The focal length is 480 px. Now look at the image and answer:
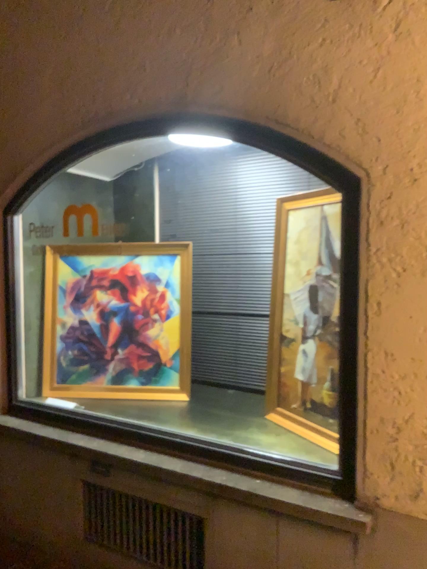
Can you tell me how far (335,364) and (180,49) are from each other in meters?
1.44

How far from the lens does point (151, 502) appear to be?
6.97 feet

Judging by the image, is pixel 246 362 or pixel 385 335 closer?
pixel 385 335

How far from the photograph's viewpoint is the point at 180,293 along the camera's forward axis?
2949 millimetres

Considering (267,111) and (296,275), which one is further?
(296,275)

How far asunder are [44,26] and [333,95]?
1.54 meters

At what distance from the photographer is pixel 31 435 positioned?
8.03 feet

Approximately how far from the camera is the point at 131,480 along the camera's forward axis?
215 cm

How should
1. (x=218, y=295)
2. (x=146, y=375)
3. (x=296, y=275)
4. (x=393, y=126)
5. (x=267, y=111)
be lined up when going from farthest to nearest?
(x=218, y=295) → (x=146, y=375) → (x=296, y=275) → (x=267, y=111) → (x=393, y=126)

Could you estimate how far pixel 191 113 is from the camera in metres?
1.93

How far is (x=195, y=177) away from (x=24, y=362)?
1.51 meters

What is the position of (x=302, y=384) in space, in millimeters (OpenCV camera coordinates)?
(426, 504, 2275)

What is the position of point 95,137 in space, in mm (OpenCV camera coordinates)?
(-539, -648, 2213)

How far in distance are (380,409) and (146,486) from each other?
1.10 metres

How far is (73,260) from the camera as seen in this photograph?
9.34 ft

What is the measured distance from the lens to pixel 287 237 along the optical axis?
2.38 m

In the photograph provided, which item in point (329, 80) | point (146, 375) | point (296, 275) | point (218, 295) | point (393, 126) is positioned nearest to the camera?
point (393, 126)

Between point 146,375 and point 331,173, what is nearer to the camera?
point 331,173

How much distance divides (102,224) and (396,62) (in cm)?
222

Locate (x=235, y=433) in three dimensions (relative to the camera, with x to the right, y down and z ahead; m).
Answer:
(0.10, 0.69, 2.13)

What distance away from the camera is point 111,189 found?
3.35 m

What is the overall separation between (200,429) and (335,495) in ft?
2.16

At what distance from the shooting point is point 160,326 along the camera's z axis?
280 cm
